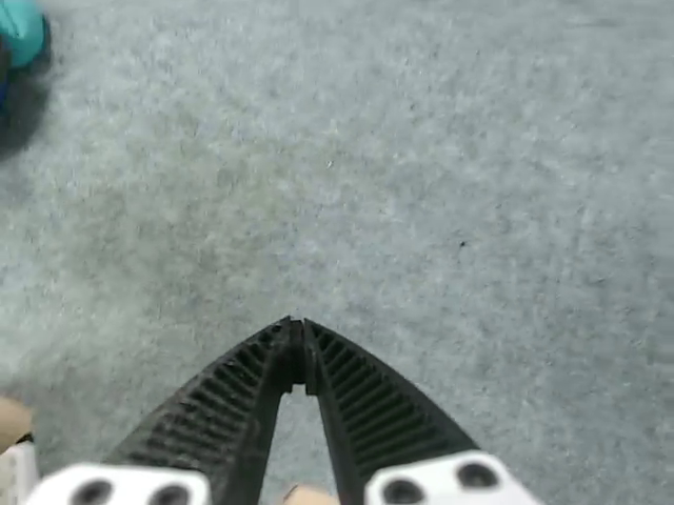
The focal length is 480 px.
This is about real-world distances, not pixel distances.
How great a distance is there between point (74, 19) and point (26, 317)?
0.209 metres

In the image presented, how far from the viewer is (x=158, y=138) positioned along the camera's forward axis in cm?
31.6

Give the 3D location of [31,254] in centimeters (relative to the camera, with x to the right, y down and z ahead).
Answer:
(-19.5, 0.5, 31.3)

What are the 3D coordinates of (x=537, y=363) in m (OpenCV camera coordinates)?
(0.114, 0.065, 0.266)

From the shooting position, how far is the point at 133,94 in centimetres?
32.3

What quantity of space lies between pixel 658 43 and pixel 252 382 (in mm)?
323

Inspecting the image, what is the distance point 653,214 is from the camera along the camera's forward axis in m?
0.274

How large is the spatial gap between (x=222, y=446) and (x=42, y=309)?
0.904ft

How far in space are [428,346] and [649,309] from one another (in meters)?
0.123

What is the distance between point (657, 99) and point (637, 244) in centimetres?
9.0

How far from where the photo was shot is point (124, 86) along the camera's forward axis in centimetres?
32.4

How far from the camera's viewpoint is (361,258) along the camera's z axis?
28.6cm

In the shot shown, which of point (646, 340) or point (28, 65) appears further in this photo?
point (28, 65)

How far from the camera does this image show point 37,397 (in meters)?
0.296

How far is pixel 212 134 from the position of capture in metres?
0.312

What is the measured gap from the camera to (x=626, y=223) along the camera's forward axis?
27.5 centimetres

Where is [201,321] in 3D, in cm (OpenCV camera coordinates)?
(-7.9, 4.6, 29.3)

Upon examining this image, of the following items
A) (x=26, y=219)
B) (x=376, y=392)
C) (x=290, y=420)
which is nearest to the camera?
(x=376, y=392)

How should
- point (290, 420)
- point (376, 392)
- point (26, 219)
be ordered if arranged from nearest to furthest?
point (376, 392), point (290, 420), point (26, 219)

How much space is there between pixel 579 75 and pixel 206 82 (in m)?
0.235

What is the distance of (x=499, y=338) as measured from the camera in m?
0.270

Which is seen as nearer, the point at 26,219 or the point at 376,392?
the point at 376,392

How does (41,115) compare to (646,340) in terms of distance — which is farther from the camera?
(41,115)
